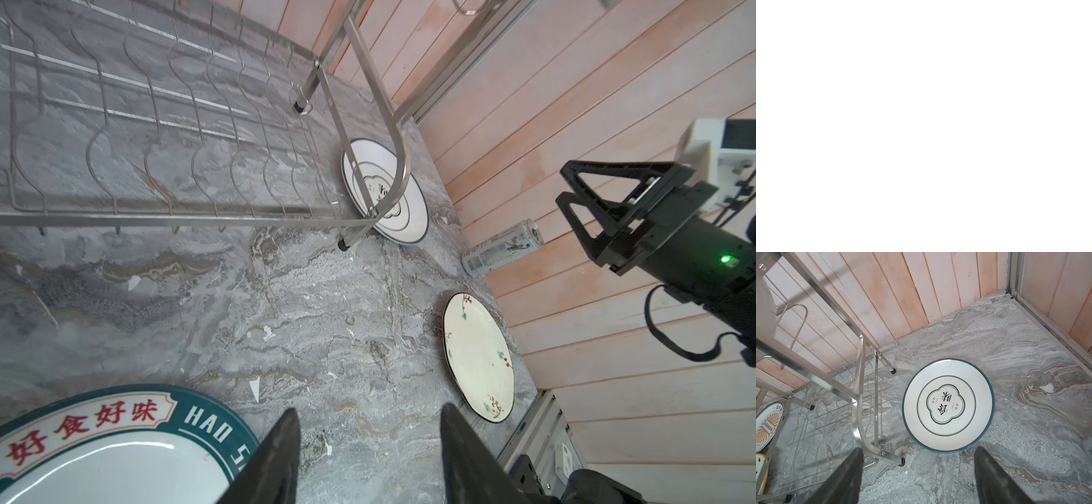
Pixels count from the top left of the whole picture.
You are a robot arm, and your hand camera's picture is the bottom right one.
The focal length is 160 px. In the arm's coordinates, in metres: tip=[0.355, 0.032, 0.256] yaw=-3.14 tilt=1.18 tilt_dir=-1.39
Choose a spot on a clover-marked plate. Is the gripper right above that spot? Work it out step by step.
Clover-marked plate: at (948, 404)
Spot straight below the gripper: (971, 484)
Error right in the picture ≈ -0.020 m
Error up in the picture ≈ 0.138 m
Picture right, in the arm's axes = (cos(yaw), sin(yaw)) = (cos(-3.14), sin(-3.14)) = (-1.000, -0.002)
Picture up, in the arm's axes = (-sin(yaw), cos(yaw)) = (0.002, -1.000)
Move = error right × picture right + error up × picture up = -0.020 × (-1.000, -0.002) + 0.138 × (0.002, -1.000) = (0.020, -0.138) m
Target = tip + move = (0.355, 0.032) + (0.020, -0.138) = (0.375, -0.106) m
Length of the move = √(0.020² + (-0.138)²) = 0.139 m
Lined up (within 0.02 m)? 0.139 ≥ 0.02, so no
